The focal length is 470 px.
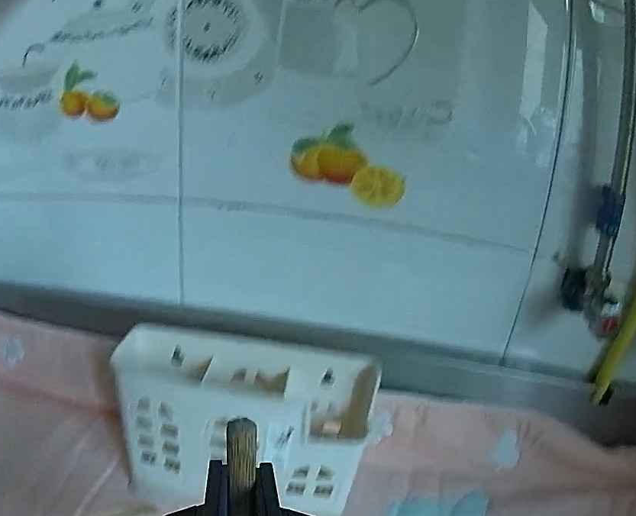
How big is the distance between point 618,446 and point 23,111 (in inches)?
28.46

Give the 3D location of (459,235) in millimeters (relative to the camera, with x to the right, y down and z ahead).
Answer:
(127, -24, 411)

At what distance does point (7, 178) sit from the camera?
426 mm

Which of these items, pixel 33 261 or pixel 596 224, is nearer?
pixel 596 224

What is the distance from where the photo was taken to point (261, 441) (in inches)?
12.25

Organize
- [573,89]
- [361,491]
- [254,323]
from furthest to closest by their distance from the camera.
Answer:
[254,323]
[361,491]
[573,89]

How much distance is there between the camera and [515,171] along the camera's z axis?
1.264 ft

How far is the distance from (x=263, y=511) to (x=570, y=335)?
1.421 ft

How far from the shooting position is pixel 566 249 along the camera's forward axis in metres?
0.401

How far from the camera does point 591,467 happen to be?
40.2 cm

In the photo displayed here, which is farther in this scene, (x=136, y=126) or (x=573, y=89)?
(x=136, y=126)

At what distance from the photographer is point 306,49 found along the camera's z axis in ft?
1.211

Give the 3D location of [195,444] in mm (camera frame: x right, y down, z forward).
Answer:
(-89, 137, 319)

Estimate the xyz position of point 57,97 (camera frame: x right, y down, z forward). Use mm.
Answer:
(-241, -171, 394)

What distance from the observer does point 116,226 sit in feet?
1.436

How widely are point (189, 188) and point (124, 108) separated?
9.9cm

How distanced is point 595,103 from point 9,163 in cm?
57.3

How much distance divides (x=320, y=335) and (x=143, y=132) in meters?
0.253

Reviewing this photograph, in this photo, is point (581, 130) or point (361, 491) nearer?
point (581, 130)

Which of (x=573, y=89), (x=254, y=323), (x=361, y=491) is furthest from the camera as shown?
(x=254, y=323)

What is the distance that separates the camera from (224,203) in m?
0.421

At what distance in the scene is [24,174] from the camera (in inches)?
16.69

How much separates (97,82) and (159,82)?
6.3 centimetres
